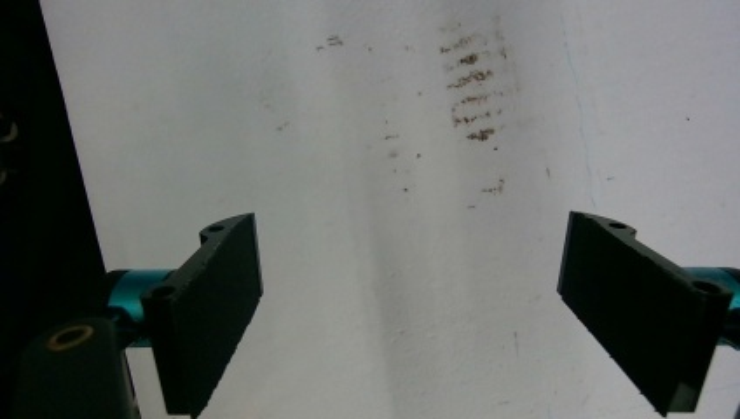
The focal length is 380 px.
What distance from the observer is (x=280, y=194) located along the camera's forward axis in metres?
0.227

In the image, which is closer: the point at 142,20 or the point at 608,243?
the point at 608,243

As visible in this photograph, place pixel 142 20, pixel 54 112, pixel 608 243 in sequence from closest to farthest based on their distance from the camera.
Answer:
1. pixel 608 243
2. pixel 142 20
3. pixel 54 112

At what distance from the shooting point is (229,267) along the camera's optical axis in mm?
85

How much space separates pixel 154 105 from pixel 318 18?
4.32 inches

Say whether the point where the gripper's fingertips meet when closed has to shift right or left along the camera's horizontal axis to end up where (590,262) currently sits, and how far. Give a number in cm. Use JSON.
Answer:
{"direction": "right", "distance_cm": 4.5}

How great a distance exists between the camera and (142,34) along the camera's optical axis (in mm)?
221

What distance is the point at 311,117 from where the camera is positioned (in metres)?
0.225

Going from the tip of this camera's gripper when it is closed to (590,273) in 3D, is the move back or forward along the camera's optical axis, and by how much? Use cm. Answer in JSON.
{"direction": "back", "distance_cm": 2.1}

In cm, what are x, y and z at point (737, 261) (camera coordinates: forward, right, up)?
(23.6, 23.0, -3.3)

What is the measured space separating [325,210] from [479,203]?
0.304 feet

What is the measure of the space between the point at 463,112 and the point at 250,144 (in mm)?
128

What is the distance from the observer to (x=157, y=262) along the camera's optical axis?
0.747ft

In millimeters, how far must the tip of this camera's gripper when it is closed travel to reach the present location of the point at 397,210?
117

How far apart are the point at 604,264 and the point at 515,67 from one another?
174 millimetres

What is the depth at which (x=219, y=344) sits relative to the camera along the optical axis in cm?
7.8

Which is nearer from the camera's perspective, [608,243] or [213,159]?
[608,243]

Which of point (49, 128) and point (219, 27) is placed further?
point (49, 128)

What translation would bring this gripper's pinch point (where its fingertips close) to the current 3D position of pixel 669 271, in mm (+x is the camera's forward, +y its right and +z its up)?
(-42, 47, -5)

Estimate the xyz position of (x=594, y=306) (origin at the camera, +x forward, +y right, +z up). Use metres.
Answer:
(0.091, 0.054, -0.024)

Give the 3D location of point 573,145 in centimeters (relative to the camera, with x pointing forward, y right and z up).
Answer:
(23.0, 12.4, 3.8)

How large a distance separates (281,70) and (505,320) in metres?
0.203

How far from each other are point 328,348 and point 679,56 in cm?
27.7

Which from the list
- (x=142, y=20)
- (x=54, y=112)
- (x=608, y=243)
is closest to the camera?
(x=608, y=243)

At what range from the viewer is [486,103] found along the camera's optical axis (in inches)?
8.94

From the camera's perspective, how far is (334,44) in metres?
0.223

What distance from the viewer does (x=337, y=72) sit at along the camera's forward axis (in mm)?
224
